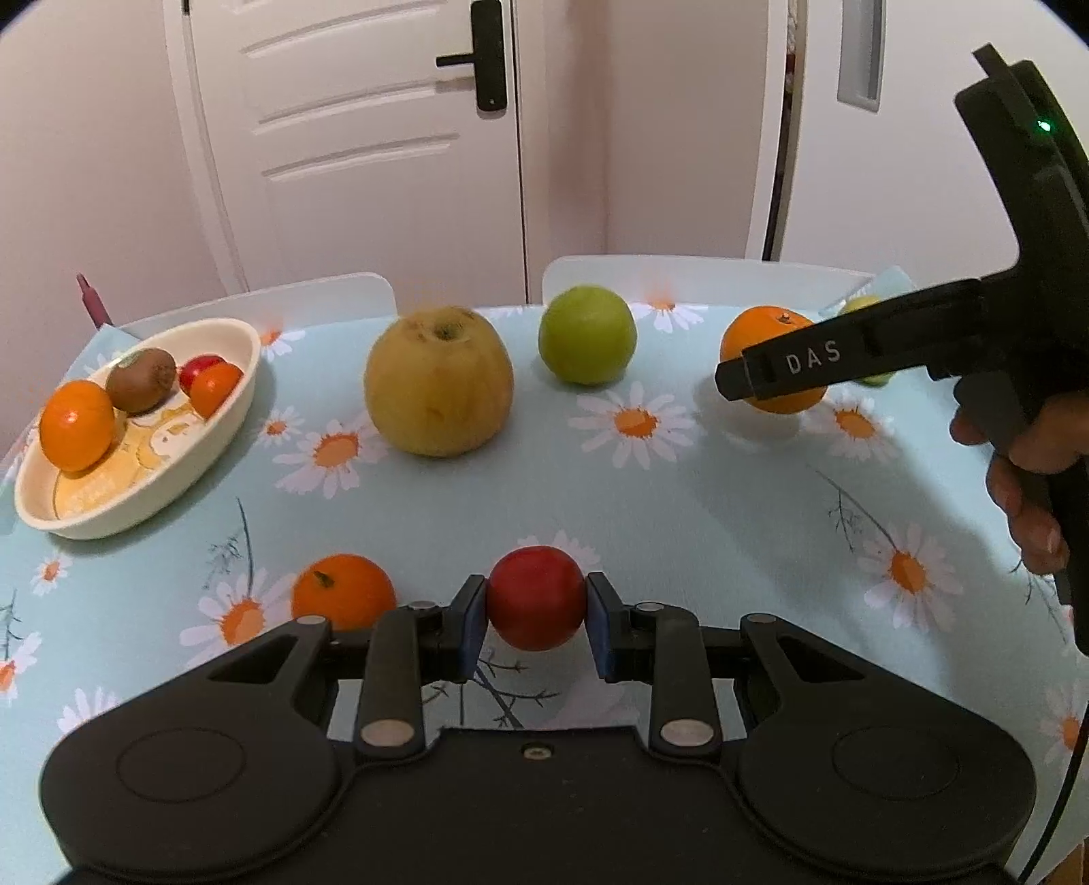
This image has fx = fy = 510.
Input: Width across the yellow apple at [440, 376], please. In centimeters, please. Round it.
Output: It's about 7 centimeters across.
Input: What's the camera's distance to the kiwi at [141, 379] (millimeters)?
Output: I'd estimate 256 millimeters.
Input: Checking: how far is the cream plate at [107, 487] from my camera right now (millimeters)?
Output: Maybe 224 millimeters.
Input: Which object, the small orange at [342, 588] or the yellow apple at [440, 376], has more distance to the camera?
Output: That would be the yellow apple.
